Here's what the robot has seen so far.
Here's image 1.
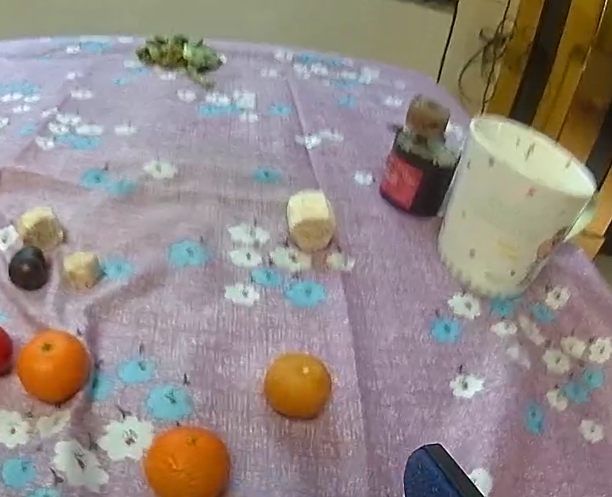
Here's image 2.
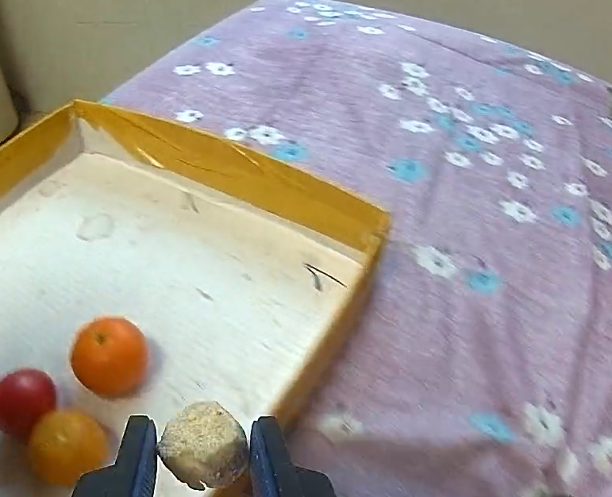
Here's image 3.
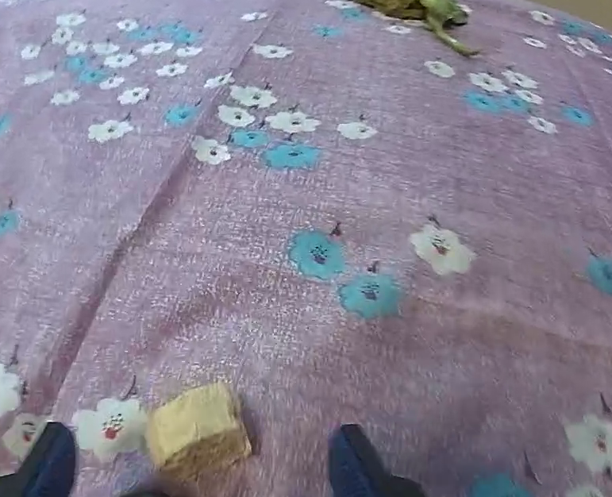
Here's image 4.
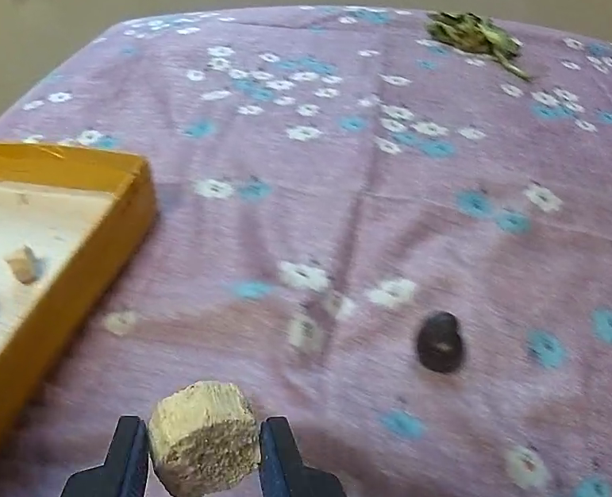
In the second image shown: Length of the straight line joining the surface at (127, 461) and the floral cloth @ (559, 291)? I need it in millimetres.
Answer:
It's about 262 millimeters.
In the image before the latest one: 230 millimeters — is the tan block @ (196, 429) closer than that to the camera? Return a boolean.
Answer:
True
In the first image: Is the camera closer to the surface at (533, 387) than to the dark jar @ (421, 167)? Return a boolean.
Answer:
True
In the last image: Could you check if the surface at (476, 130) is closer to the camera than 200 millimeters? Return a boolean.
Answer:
False
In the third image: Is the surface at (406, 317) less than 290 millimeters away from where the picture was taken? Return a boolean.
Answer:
True
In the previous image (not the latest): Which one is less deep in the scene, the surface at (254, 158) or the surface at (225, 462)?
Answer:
It looks like the surface at (225, 462) is nearer.
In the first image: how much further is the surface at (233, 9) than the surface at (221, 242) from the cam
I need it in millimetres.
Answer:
906 millimeters farther.
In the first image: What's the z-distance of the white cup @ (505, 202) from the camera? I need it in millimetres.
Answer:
It's roughly 294 millimeters from the lens.
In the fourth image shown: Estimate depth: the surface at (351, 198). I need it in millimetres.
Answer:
305 millimeters from the camera.
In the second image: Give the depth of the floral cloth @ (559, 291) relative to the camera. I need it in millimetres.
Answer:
I'd estimate 267 millimeters.
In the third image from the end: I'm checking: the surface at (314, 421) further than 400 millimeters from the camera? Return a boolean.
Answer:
False
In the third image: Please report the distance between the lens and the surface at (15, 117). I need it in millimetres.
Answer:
The surface at (15, 117) sits about 264 millimeters away.
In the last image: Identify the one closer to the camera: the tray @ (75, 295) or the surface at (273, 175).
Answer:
The nearer one is the tray @ (75, 295).
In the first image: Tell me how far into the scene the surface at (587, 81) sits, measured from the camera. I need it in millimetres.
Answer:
Somewhere near 1112 millimeters.
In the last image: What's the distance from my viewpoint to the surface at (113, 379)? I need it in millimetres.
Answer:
It's roughly 216 millimeters from the lens.
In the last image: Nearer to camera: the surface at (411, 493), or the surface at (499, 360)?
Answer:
The surface at (411, 493) sits closer.
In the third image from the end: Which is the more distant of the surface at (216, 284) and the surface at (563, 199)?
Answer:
The surface at (563, 199), it's more distant.
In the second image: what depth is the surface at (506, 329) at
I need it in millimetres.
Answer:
It's roughly 245 millimeters from the lens.
